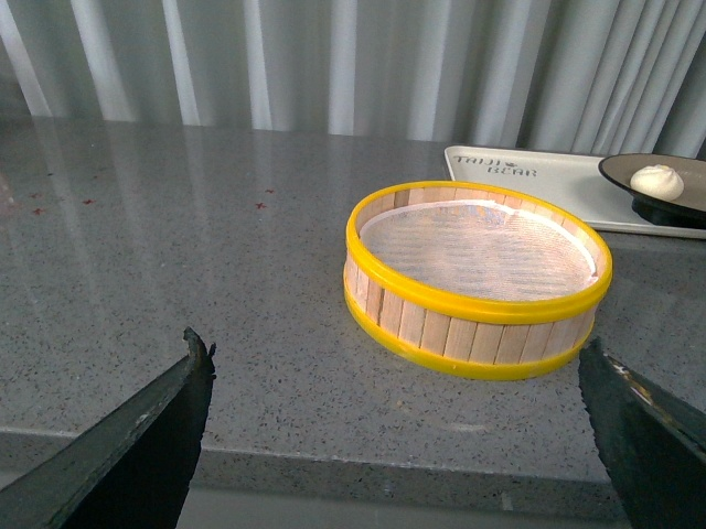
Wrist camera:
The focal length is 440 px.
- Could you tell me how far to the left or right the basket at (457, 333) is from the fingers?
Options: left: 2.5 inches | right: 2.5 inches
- right: 2.5 inches
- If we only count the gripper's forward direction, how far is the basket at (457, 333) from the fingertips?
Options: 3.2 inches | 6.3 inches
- 6.3 inches
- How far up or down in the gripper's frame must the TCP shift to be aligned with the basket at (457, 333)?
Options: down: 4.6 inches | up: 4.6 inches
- down: 4.6 inches
